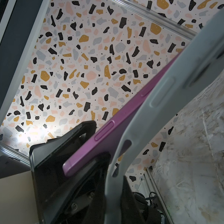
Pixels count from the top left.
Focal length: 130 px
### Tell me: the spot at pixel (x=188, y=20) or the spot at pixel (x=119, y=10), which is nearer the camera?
The spot at pixel (x=188, y=20).

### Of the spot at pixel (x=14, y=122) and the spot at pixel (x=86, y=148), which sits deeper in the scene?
The spot at pixel (x=14, y=122).

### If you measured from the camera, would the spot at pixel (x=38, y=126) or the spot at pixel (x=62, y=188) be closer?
The spot at pixel (x=62, y=188).

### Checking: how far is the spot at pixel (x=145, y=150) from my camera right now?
29.4 inches.

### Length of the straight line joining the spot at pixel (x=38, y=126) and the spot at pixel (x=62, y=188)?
31.8 inches.

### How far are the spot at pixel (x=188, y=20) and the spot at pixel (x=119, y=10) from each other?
14.9 inches.

